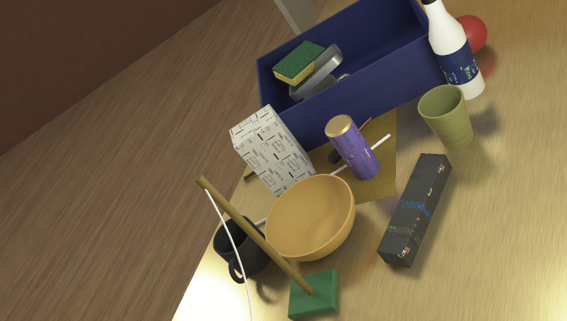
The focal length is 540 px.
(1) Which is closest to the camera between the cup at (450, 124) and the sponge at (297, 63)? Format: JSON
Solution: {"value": "cup"}
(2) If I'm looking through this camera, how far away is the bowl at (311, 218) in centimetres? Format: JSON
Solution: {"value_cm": 102.4}
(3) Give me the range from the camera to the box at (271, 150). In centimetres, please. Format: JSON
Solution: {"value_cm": 105.2}
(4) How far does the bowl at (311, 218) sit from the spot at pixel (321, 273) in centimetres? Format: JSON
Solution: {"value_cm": 13.8}
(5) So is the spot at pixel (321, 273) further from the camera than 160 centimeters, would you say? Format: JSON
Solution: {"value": false}
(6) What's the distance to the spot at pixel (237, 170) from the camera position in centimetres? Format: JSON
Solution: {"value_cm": 281.7}
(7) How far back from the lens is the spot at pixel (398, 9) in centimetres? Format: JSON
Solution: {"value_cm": 124.8}
